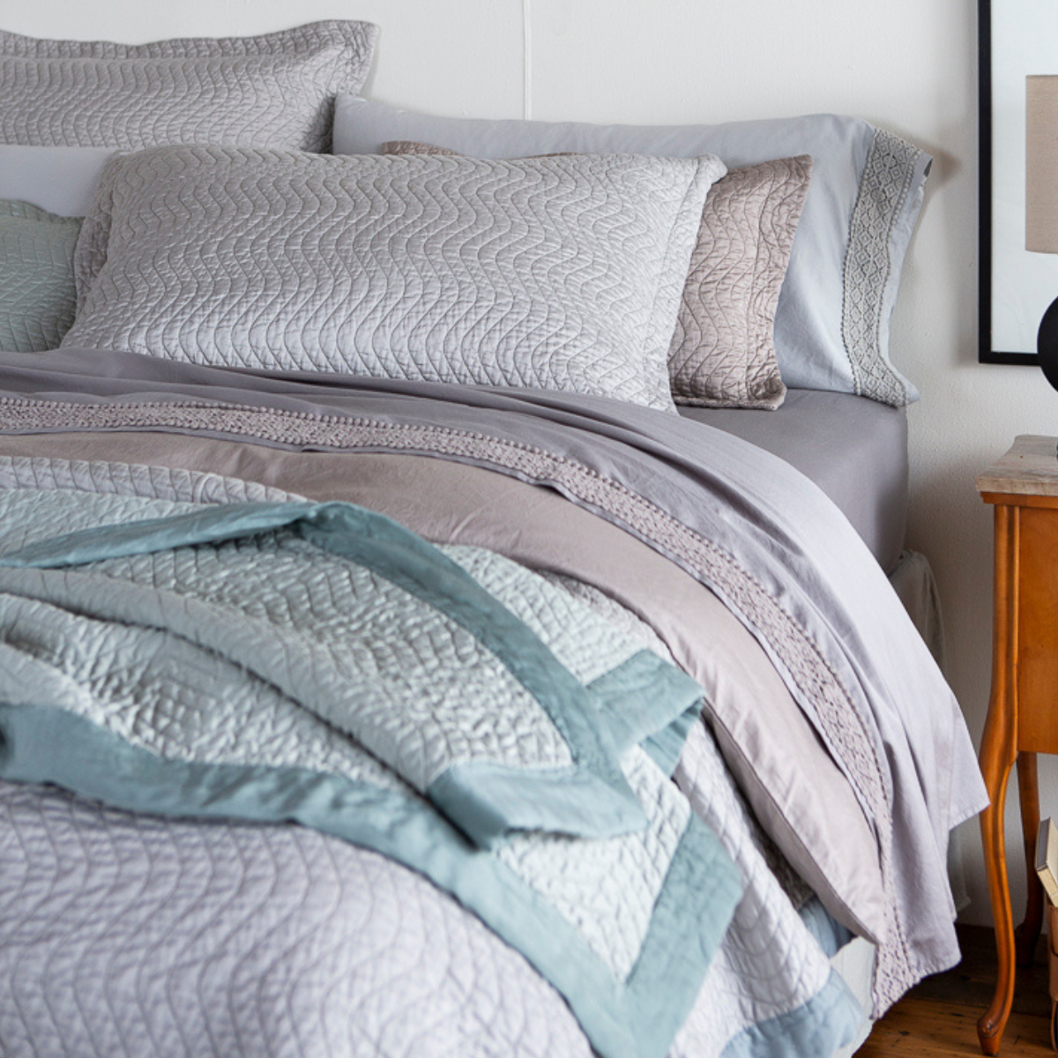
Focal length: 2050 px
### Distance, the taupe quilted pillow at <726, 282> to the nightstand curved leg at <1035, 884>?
Around 0.88 meters

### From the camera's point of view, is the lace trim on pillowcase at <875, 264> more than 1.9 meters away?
Yes

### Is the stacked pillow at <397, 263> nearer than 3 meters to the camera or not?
Yes

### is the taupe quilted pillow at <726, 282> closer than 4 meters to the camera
Yes

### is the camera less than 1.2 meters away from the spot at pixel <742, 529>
No

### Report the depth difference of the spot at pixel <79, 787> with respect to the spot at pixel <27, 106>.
Around -1.44 meters

